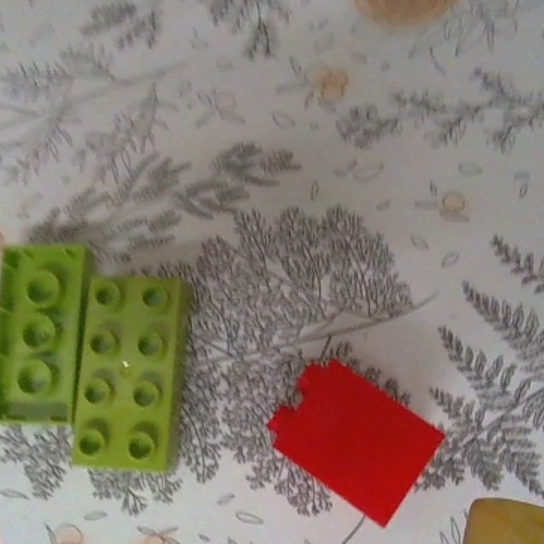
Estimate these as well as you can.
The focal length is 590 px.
The red lego at (348, 433) is the destination. Which way should the lime green brick at (135, 328) be pushed: left or right? Answer in JSON. -> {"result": "right"}
Which direction on screen, down or up, brings the lime green brick at (135, 328) to the red lego at (348, 433)? Answer in JSON. -> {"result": "down"}
